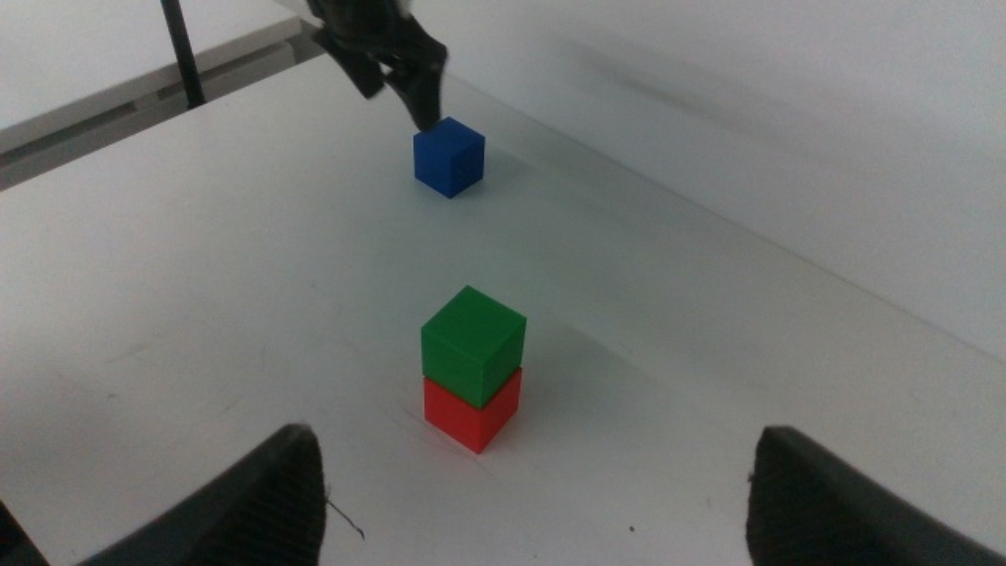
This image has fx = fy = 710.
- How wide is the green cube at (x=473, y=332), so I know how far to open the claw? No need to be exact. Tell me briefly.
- About 7 cm across.
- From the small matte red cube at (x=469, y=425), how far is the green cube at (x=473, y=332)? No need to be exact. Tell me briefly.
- My estimate is 8 cm.
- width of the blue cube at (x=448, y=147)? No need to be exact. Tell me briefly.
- About 8 cm.
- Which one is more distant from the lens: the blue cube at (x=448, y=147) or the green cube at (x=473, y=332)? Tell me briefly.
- The blue cube is further.
